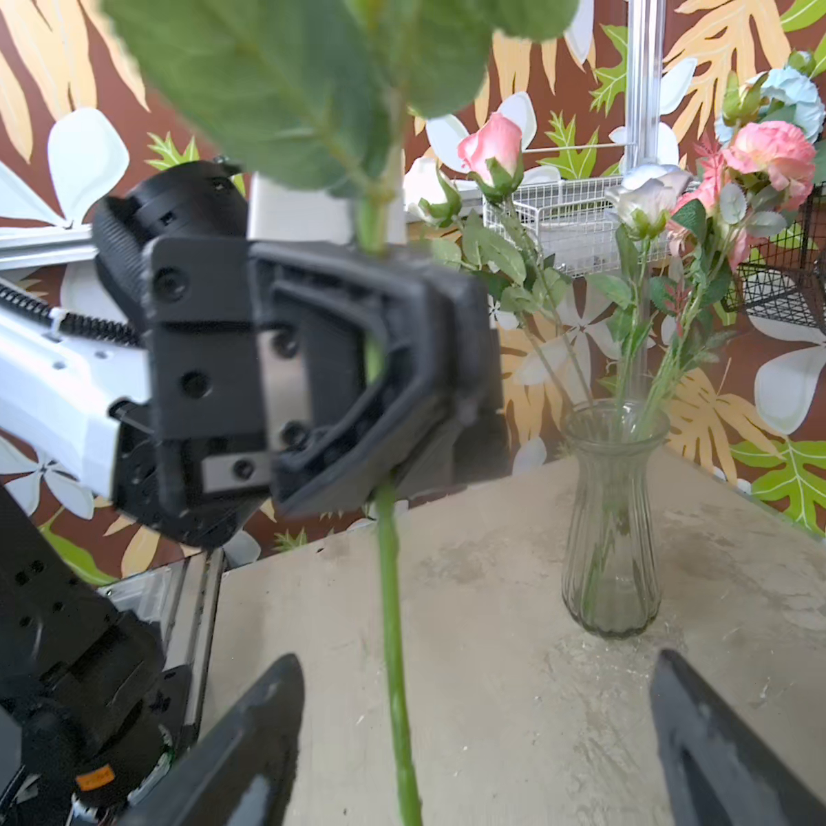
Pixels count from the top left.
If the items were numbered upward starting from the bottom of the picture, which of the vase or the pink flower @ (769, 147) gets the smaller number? The vase.
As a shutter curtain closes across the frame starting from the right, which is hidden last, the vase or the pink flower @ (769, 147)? The vase.
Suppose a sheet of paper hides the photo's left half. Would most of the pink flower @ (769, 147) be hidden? No.
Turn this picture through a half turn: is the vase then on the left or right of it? Left.
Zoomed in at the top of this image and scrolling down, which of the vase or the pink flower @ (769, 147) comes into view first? The pink flower.
